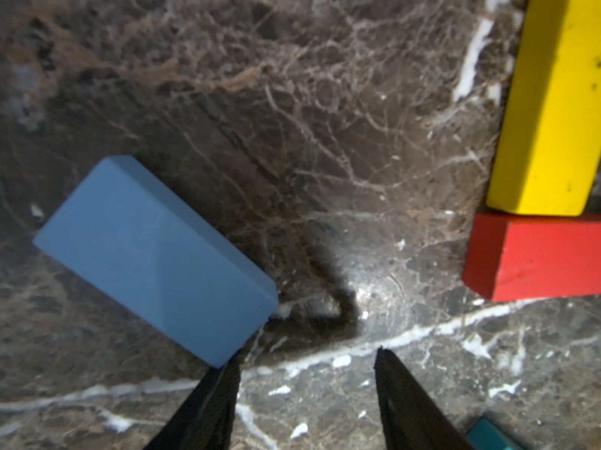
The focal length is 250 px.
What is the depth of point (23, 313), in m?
0.08
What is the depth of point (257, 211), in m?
0.09
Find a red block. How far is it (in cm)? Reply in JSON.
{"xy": [531, 257], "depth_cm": 9.3}
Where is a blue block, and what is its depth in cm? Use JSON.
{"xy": [125, 235], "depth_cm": 6.7}
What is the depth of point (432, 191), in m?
0.10
